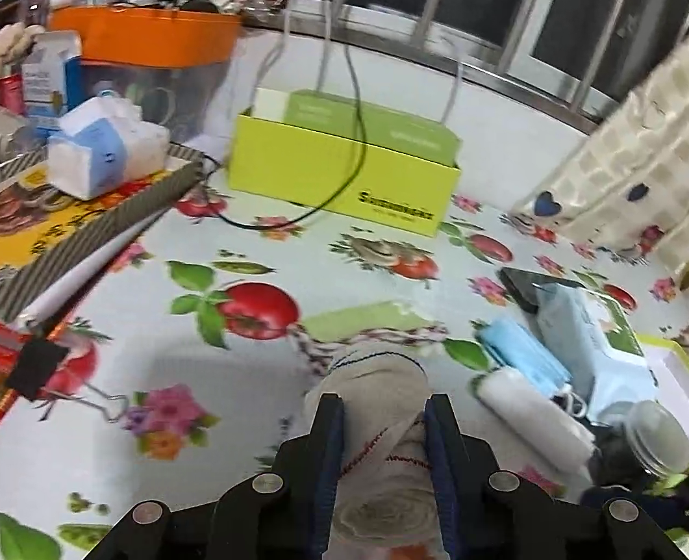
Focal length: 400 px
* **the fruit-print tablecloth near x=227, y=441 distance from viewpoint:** 216 millimeters
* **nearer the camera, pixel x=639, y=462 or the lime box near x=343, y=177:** pixel x=639, y=462
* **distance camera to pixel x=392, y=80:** 571 millimeters
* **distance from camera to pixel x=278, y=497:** 72 millimeters
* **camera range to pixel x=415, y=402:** 121 millimeters
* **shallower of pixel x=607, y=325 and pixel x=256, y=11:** pixel x=607, y=325
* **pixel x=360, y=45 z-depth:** 552 millimeters
